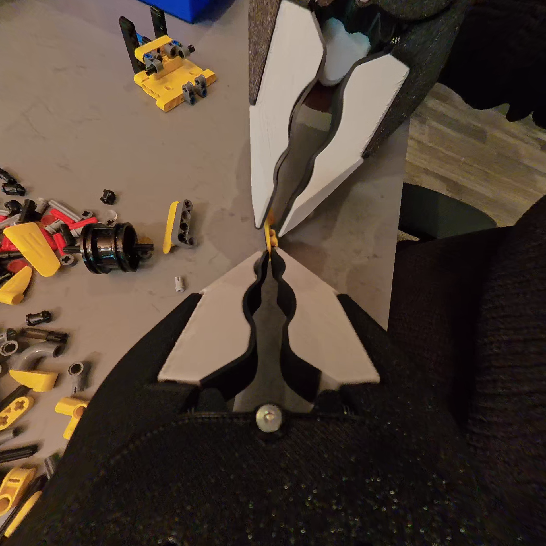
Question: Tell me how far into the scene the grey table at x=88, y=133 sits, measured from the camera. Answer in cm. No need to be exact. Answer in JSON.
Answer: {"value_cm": 18}

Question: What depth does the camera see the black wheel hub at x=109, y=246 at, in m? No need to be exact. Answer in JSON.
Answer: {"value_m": 0.13}

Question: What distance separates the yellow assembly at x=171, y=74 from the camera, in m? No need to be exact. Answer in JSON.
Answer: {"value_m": 0.21}

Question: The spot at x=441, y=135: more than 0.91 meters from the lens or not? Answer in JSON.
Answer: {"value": true}

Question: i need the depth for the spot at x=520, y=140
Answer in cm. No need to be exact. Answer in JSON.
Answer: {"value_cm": 176}

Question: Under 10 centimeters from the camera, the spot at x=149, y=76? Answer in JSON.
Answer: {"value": false}

